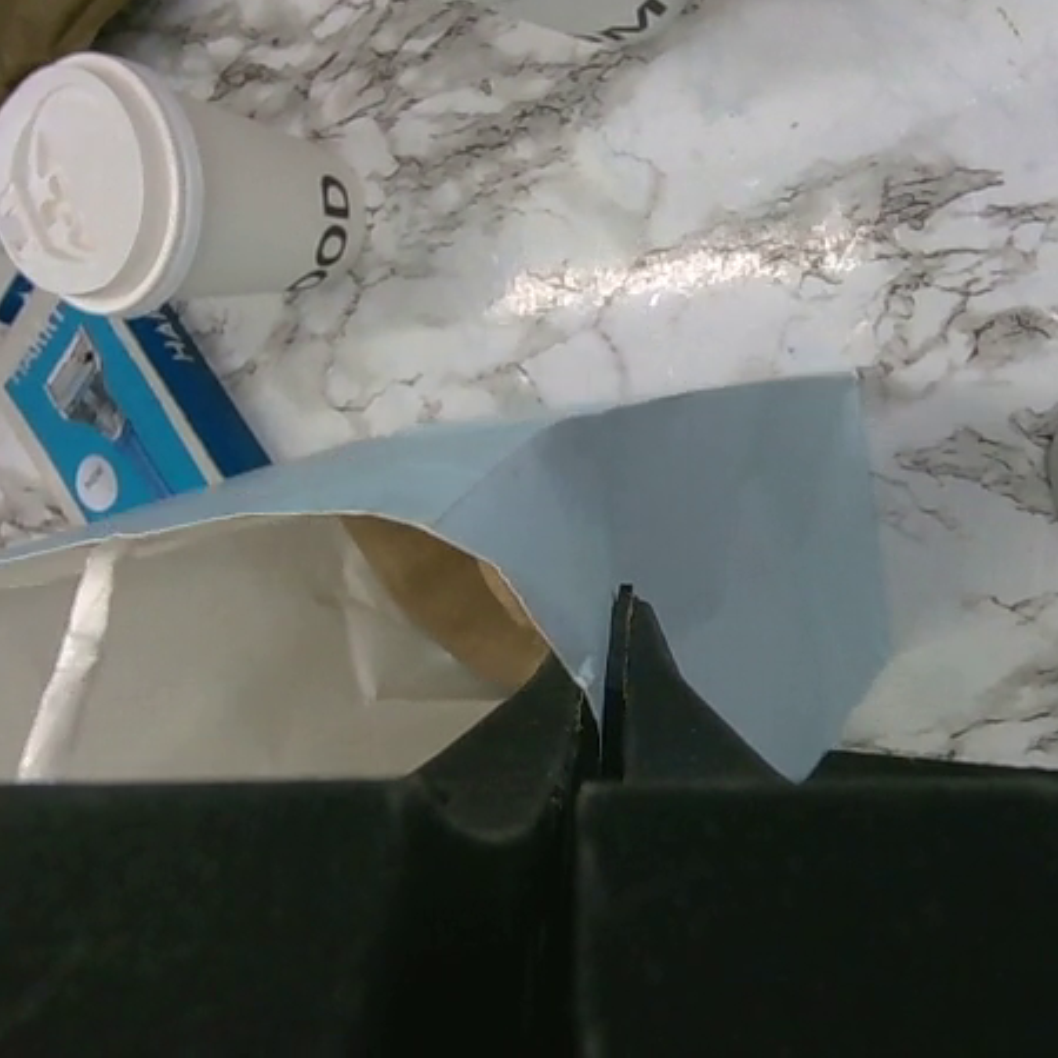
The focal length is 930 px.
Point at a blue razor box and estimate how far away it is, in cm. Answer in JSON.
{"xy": [123, 417], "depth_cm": 46.1}
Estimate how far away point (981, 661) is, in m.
0.34
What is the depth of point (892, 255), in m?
0.33
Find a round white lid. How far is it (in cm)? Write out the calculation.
Pixel: (67, 182)
Endpoints: (53, 67), (78, 291)
Size in pixels = sqrt((78 - 53)**2 + (291 - 67)**2) = 225 px
Physical size ~ 7.6 cm
Distance = focal length * physical size / size in pixels = 930 * 7.6 / 225 = 31.4 cm
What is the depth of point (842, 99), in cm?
32.3
